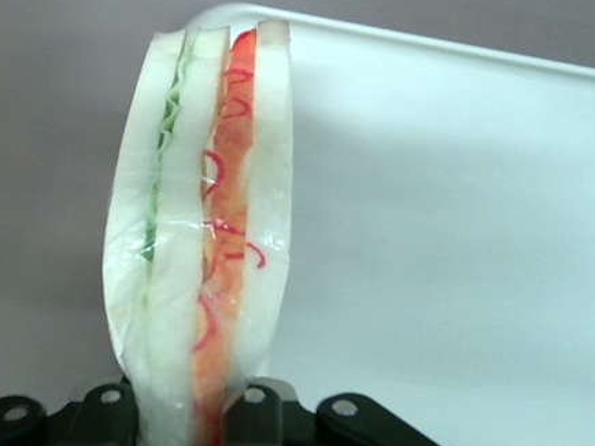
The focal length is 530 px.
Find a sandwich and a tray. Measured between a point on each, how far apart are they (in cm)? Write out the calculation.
Sandwich: at (202, 258), depth ~ 12.4 cm
Tray: at (476, 258), depth ~ 28.0 cm
Offset in the image plane ~ 13.7 cm
Depth offset = 28.0 - 12.4 = 15.6 cm
Straight-line distance = sqrt(offset in the image plane**2 + depth offset**2) = sqrt(13.7**2 + 15.6**2) = 20.8 cm
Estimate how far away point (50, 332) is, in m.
0.313
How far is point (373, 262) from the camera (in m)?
0.285
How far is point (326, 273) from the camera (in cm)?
28.9
